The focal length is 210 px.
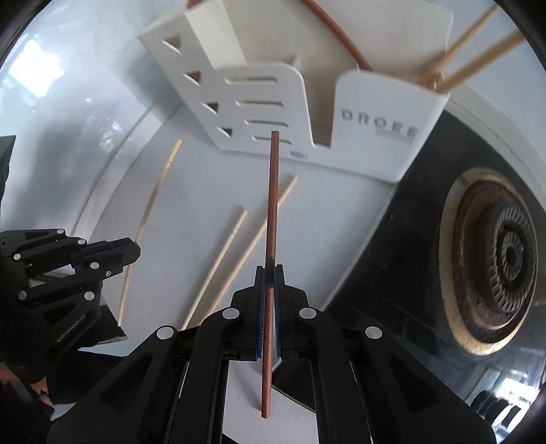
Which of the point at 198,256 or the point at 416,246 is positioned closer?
the point at 416,246

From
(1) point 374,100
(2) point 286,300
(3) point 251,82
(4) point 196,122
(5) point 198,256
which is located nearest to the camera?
(2) point 286,300

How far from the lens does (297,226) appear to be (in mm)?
222

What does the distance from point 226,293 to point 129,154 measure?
278 mm

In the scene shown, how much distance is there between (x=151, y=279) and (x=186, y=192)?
0.436ft

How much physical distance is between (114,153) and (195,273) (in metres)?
0.241

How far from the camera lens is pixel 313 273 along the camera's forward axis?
20.7 cm

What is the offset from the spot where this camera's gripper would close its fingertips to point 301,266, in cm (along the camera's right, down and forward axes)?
(3.0, 0.6, 8.2)

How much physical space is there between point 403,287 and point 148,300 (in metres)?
0.321

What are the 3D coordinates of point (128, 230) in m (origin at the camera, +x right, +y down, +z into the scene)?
(-0.232, 0.008, 0.282)

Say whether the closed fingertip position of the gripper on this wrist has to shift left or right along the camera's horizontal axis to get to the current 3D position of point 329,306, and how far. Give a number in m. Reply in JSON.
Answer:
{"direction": "right", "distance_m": 0.057}

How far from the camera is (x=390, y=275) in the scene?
186 millimetres

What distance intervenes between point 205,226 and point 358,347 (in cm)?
21.9

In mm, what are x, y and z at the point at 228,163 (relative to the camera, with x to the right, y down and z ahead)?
(-56, -80, 261)

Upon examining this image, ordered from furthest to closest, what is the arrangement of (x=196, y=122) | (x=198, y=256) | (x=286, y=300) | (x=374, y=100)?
(x=196, y=122), (x=198, y=256), (x=374, y=100), (x=286, y=300)

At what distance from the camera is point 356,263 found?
0.198 m

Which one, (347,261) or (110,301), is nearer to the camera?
(347,261)

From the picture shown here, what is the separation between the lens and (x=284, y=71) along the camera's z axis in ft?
0.420

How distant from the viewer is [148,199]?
0.932 feet

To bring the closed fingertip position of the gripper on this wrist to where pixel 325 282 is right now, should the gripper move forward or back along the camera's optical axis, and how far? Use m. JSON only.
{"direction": "forward", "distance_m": 0.073}

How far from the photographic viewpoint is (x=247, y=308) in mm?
91

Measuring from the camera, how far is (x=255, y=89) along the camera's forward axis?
0.515 feet

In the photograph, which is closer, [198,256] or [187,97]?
[187,97]

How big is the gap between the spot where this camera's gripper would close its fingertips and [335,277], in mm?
97

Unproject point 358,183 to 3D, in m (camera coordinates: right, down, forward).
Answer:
(0.097, -0.046, 0.216)

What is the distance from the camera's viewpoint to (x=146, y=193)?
0.945ft

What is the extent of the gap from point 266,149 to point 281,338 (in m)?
0.215
